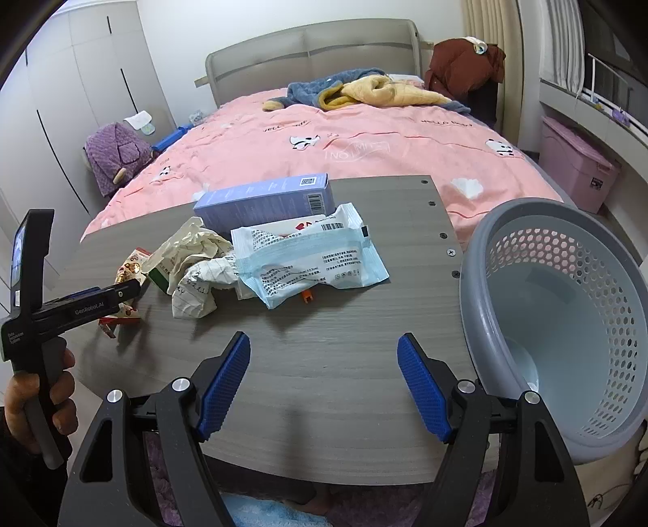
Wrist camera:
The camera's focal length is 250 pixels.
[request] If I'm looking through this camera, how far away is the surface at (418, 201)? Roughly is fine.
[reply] approximately 250 mm
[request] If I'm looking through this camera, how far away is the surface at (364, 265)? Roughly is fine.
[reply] approximately 194 mm
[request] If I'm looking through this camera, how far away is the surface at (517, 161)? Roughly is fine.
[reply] approximately 447 mm
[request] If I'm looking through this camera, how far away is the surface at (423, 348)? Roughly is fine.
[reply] approximately 153 mm
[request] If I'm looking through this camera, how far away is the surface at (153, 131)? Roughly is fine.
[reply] approximately 1499 mm
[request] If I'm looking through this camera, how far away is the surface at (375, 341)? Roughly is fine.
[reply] approximately 163 mm
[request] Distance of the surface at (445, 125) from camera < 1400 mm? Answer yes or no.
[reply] yes
